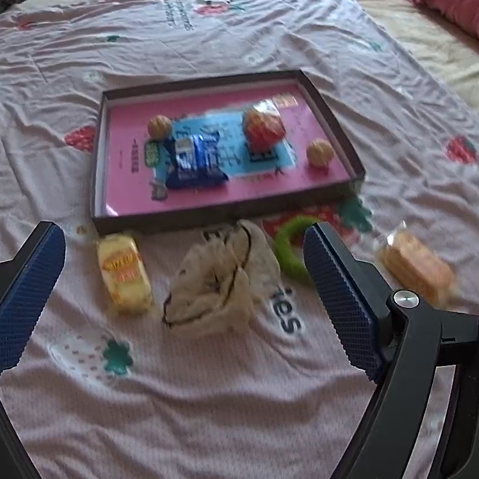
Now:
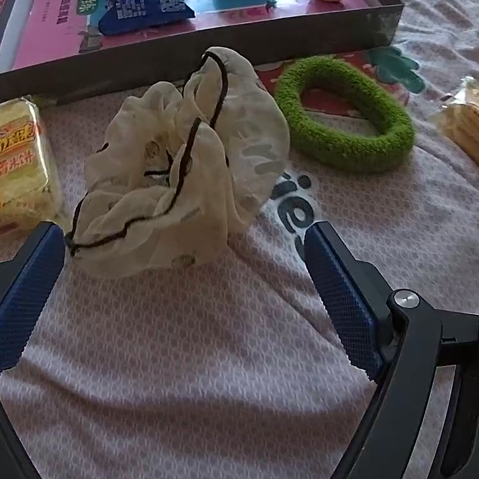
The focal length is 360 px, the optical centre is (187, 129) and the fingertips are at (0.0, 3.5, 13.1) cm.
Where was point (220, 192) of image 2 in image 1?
[245, 298]
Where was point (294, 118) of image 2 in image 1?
[285, 257]
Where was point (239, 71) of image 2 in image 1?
[257, 238]
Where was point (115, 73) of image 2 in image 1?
[178, 220]
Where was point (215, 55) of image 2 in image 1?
[244, 227]
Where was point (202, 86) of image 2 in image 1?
[237, 243]
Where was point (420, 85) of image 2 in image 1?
[369, 228]
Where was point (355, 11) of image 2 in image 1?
[332, 182]
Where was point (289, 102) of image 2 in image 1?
[283, 247]
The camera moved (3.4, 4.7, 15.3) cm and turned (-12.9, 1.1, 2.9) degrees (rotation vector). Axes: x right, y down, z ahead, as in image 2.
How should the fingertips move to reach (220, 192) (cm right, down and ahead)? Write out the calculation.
In image 1: (245, 298)
Lens distortion: too large to triangulate
Estimated depth ≈ 12.5 cm
Right of the camera = (x − centre x) × depth / focal length = (220 − 187) × 12.5 / 360 = 1.1 cm
Down from the camera = (y − centre y) × depth / focal length = (192 − 129) × 12.5 / 360 = 2.2 cm
Offset = (right, down, depth) − fingertips = (1.1, 2.2, 12.5) − (0.0, 3.5, 13.1) = (1.1, -1.3, -0.6) cm
Between the fingers? maybe
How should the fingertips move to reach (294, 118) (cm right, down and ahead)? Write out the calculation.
In image 1: (285, 257)
Lens distortion: too large to triangulate
Estimated depth ≈ 17.9 cm
Right of the camera ≈ 5.5 cm
Down from the camera ≈ -0.6 cm
Offset = (right, down, depth) − fingertips = (5.5, -0.6, 17.9) − (0.0, 3.5, 13.1) = (5.5, -4.1, 4.8) cm
Between the fingers? no
